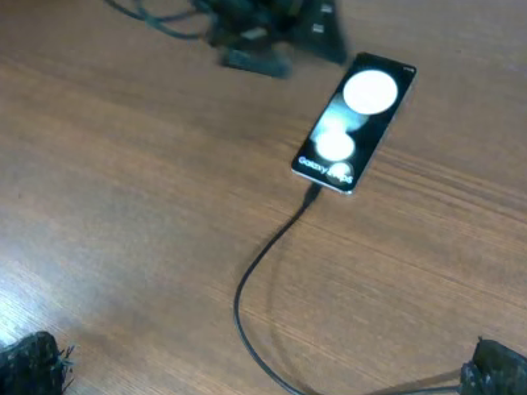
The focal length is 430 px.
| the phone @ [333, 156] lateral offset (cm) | right 6.6 |
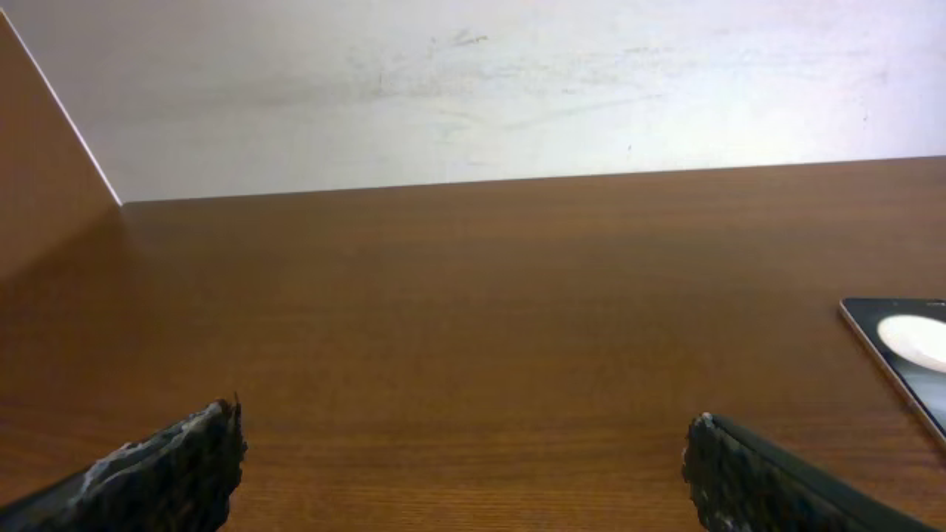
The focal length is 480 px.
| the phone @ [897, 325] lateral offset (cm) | right 30.0 |
